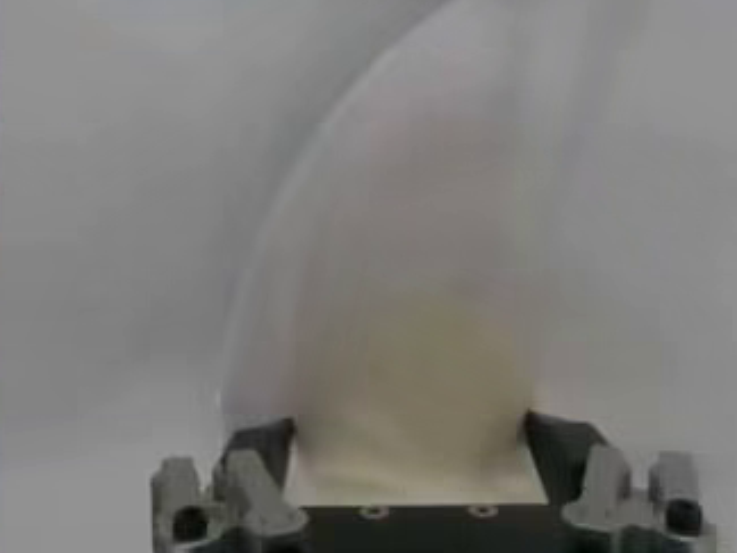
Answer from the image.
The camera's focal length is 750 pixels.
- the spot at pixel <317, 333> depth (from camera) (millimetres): 235
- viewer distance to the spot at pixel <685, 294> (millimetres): 258
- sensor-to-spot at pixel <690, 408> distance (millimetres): 262
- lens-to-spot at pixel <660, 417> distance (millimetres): 261
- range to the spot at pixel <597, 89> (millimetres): 239
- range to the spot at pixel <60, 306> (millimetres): 243
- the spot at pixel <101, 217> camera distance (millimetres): 242
